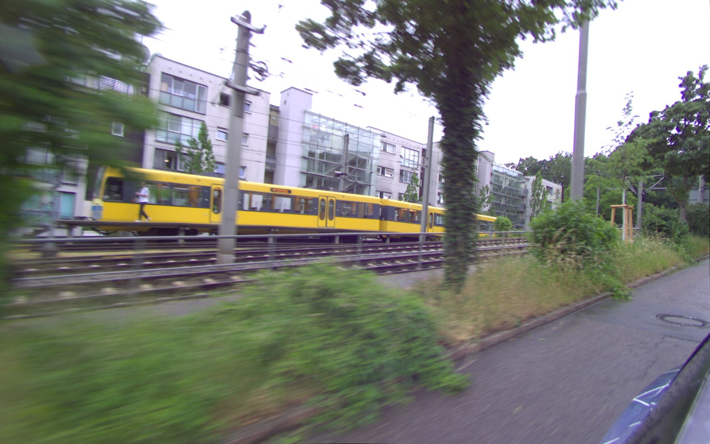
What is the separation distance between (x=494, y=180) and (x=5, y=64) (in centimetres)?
5895

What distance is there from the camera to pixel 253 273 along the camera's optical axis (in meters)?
9.43

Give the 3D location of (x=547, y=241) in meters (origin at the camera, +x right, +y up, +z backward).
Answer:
(4.20, -0.49, -7.81)

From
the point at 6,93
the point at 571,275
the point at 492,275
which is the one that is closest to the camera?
the point at 6,93

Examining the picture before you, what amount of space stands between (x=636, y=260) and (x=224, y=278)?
35.5 ft

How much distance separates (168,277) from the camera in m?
8.21

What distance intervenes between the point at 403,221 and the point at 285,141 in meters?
12.8

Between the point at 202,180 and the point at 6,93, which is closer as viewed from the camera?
the point at 6,93

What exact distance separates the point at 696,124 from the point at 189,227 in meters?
27.5

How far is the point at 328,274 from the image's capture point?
9.19 m

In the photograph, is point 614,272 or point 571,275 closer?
point 571,275

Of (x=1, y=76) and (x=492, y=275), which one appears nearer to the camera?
(x=1, y=76)

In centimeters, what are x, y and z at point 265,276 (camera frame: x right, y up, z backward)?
(-213, -143, -923)

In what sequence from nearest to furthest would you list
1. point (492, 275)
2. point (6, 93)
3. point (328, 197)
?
point (6, 93) < point (492, 275) < point (328, 197)

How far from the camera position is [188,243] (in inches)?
692

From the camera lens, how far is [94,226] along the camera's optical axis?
17.7 metres

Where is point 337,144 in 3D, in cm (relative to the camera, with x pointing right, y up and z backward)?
(-143, 783, -4091)

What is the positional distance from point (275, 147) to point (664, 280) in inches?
1245

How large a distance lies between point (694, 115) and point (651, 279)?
13.3m

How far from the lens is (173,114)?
9.40 feet

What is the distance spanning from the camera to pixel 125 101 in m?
2.24

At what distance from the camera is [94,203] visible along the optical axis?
15.8 m

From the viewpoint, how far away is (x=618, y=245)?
1113 centimetres
